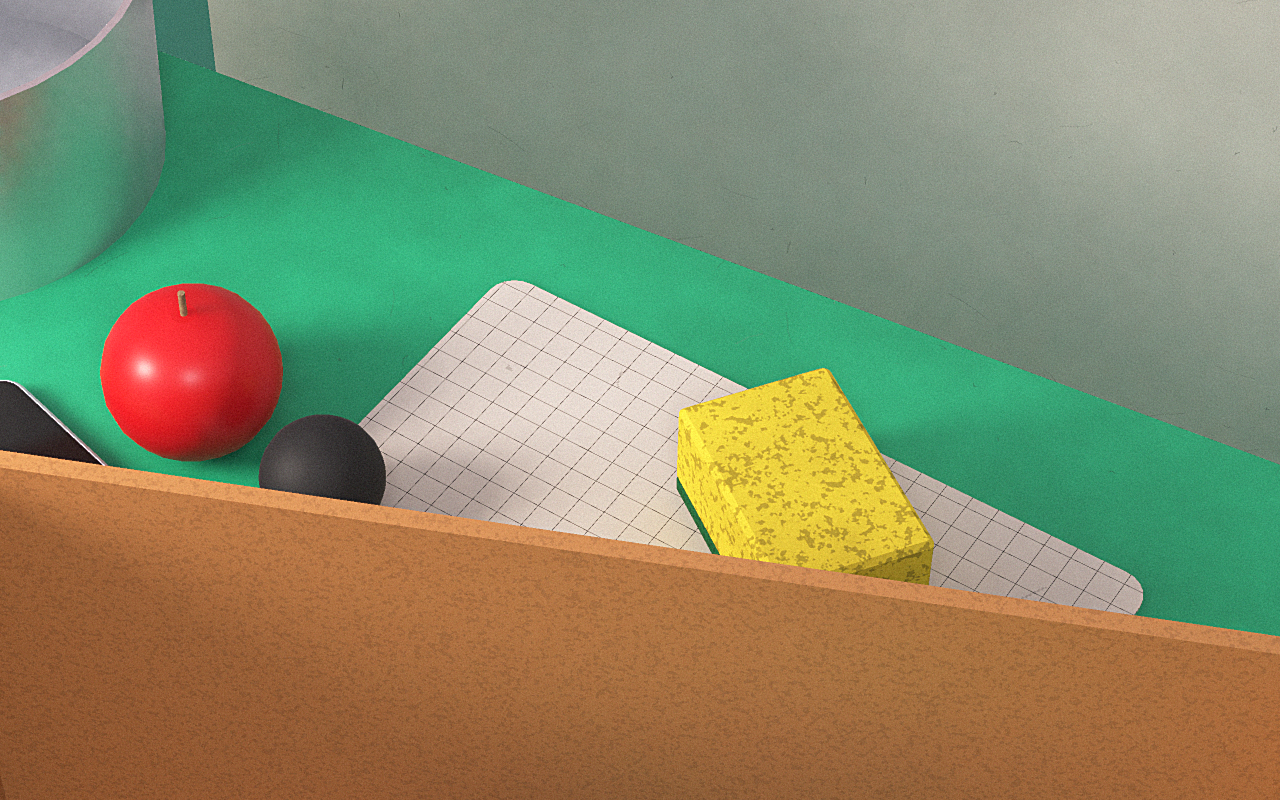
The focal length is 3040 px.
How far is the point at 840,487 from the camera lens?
99.8 centimetres

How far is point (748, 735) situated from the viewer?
2.816 feet

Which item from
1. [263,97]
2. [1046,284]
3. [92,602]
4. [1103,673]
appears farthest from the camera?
[1046,284]

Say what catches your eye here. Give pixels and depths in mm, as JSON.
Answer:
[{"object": "sponge", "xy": [797, 483], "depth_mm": 999}]

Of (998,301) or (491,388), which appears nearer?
(491,388)

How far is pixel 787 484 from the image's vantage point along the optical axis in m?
0.999

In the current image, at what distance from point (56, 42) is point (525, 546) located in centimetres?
47.1

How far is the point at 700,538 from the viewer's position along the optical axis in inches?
40.78

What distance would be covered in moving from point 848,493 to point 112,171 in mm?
306

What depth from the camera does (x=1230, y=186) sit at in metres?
1.373

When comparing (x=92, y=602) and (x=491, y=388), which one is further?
(x=491, y=388)

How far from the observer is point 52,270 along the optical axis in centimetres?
111.2

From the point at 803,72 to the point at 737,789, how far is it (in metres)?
0.635

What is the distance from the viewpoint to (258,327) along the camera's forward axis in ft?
3.399

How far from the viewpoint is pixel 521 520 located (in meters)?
1.040

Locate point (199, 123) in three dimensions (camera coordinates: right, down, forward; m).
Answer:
(-0.171, -0.107, 1.176)

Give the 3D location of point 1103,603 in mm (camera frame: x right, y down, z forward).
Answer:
(156, 68, 1019)

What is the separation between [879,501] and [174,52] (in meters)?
1.729
